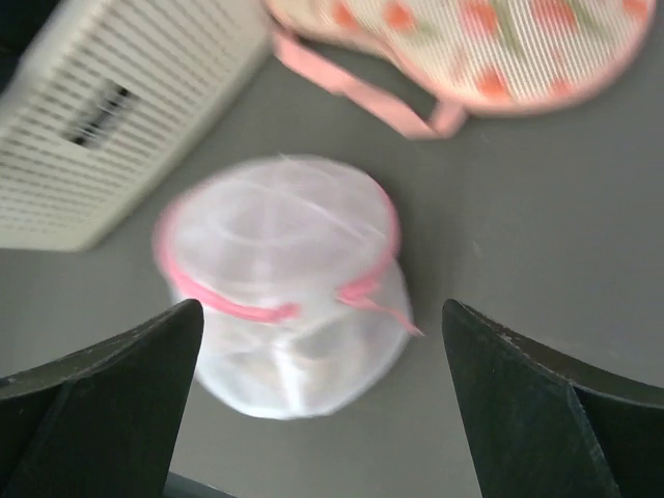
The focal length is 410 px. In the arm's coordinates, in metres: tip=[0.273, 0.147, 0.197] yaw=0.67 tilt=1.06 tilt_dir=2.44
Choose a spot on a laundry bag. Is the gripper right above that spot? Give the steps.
Laundry bag: pixel (284, 243)
Where the gripper would land: (397, 312)
Offset right in the image ~ -0.056 m
Offset up in the image ~ 0.042 m
Image right, in the arm's axes = (cos(yaw), sin(yaw)) = (cos(0.67), sin(0.67)) = (0.784, 0.621)
Image up, in the arm's axes = (-sin(yaw), cos(yaw)) = (-0.621, 0.784)
Move = offset right * image right + offset up * image up = -0.056 * (0.784, 0.621) + 0.042 * (-0.621, 0.784) = (-0.070, -0.002) m
Goal = tip + move = (0.273, 0.147) + (-0.070, -0.002) = (0.203, 0.145) m
Distance to move = sqrt((-0.070)**2 + (-0.002)**2) = 0.070 m
Lined up (within 0.02 m)? 0.070 >= 0.02, so no
